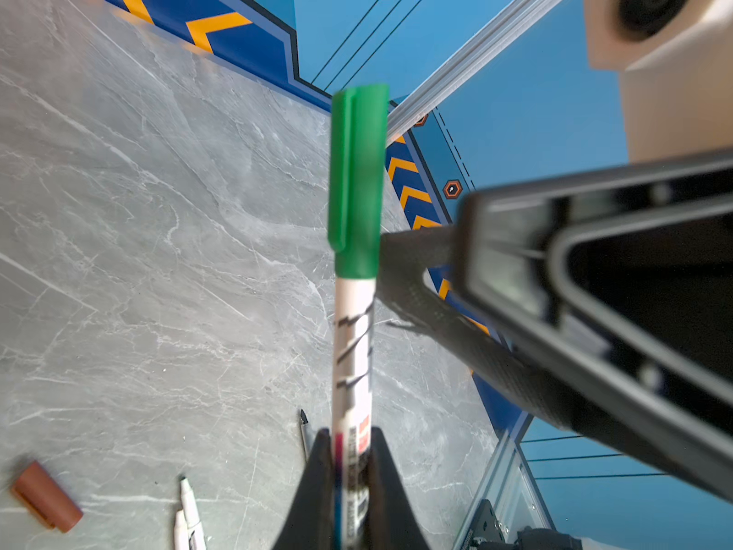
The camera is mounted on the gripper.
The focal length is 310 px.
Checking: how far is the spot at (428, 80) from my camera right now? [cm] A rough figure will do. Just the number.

72

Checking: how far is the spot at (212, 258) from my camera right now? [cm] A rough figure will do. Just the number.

31

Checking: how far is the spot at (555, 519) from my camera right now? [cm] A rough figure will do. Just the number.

68

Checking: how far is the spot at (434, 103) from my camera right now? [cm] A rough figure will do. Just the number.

74

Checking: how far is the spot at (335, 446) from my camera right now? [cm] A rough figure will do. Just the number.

8

